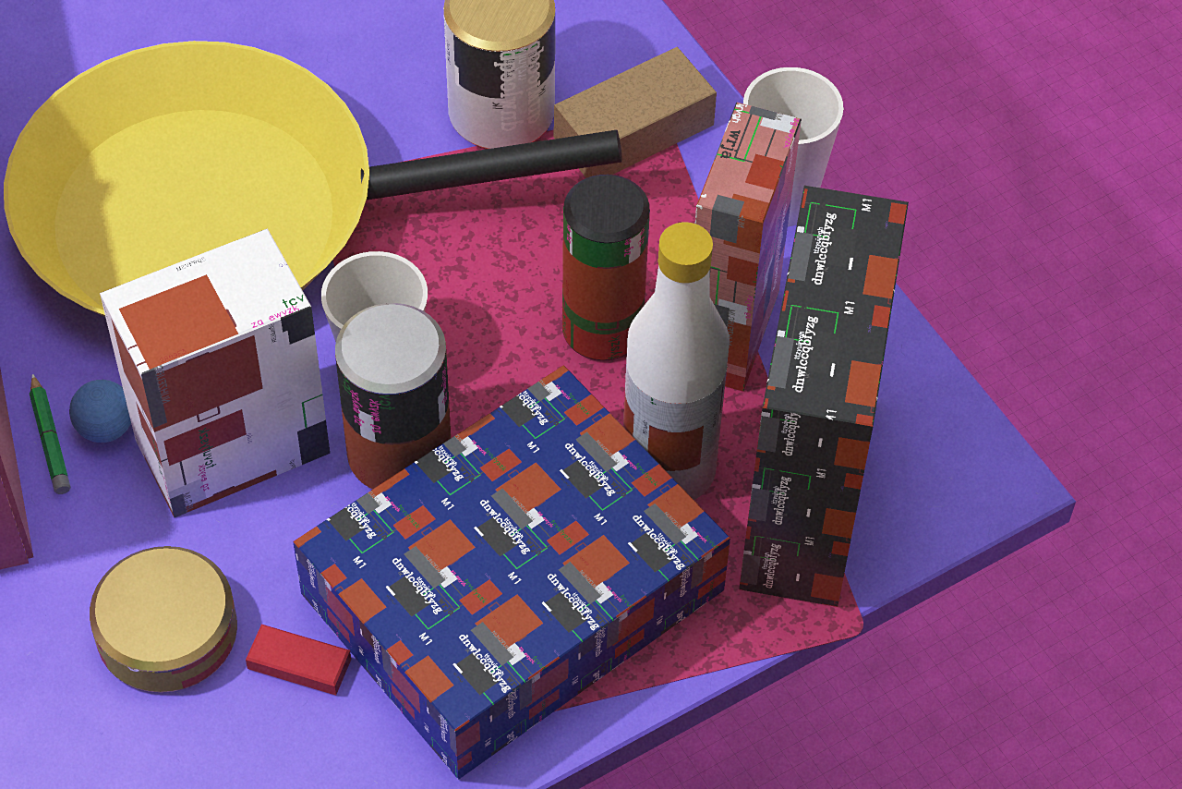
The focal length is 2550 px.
Give me the range from the camera to the box located at (822,394). Answer in m. Answer in a sentence. Answer: The range from the camera to the box located at (822,394) is 1.40 m.
Quick one: depth of the bottle located at (679,363) (m)? Answer in a sentence. Answer: The bottle located at (679,363) appears at a camera distance of 1.48 m.
Roughly how far is the bottle located at (679,363) from the box located at (822,394) in the actual scene (m)? Answer in a sentence. Answer: The direct distance between the bottle located at (679,363) and the box located at (822,394) works out to 0.11 m.
How far away does the ball located at (100,411) sit from the point where this was shot (m)? Answer in a sentence. Answer: Along the camera's viewing axis, the ball located at (100,411) is 1.59 m out.
